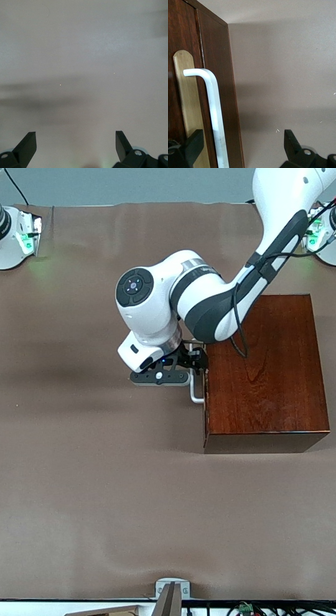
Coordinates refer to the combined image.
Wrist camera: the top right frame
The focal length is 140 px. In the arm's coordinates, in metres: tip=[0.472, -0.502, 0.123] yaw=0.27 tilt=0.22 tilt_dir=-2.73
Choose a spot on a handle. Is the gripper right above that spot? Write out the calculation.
Handle: at (215, 116)
Spot straight below the gripper: (261, 106)
Offset right in the image ≈ -0.025 m
Offset up in the image ≈ 0.033 m, ignoring height (the point only appears below the landing spot because of the viewpoint)
Image right, in the arm's axes = (cos(yaw), sin(yaw)) = (cos(0.27), sin(0.27)) = (0.964, 0.267)
Image up, in the arm's axes = (-sin(yaw), cos(yaw)) = (-0.267, 0.964)
Move = offset right · image right + offset up · image up = -0.025 · (0.964, 0.267) + 0.033 · (-0.267, 0.964) = (-0.033, 0.025) m
Goal = tip + move = (0.472, -0.502) + (-0.033, 0.025) = (0.439, -0.477) m
Distance to move = √((-0.033)² + 0.025²) = 0.041 m
Lined up (within 0.02 m)? 0.041 ≥ 0.02, so no
